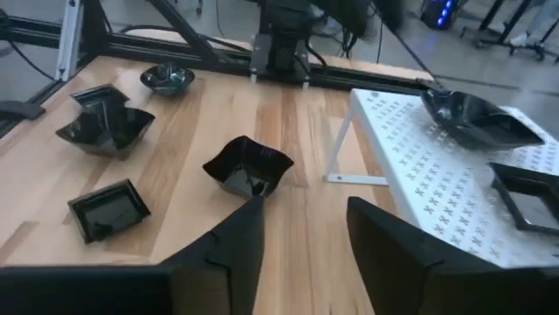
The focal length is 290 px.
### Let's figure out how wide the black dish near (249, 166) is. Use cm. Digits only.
8.4

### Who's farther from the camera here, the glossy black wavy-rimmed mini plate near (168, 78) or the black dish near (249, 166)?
glossy black wavy-rimmed mini plate

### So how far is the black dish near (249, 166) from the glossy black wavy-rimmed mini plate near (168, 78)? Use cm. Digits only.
24.9

